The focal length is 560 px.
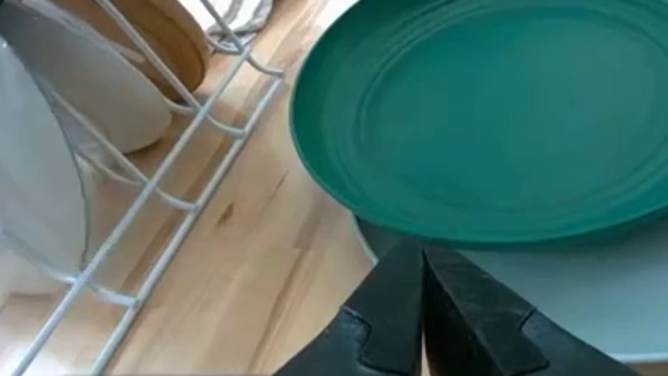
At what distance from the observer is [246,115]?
438 millimetres

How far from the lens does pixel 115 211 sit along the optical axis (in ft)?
1.35

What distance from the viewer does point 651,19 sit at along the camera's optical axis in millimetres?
303

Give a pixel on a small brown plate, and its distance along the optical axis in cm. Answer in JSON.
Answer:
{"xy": [152, 24], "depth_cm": 39.2}

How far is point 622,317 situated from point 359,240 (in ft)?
0.44

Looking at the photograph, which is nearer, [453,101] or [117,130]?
[453,101]

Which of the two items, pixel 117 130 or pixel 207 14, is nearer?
pixel 117 130

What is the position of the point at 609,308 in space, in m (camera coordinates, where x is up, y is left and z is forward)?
(-0.049, -0.112, 0.218)

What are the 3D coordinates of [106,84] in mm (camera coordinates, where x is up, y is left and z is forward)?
(66, 143, 356)

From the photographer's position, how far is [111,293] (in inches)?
13.08

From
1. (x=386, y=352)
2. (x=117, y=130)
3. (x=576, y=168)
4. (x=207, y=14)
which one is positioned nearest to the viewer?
(x=386, y=352)

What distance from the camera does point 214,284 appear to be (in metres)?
0.32

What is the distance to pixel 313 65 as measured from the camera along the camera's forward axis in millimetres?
346

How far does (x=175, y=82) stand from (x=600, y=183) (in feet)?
0.88

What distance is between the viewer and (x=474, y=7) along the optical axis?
370 mm

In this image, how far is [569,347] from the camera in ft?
0.21

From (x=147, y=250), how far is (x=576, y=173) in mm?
263

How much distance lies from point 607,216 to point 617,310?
0.04 m
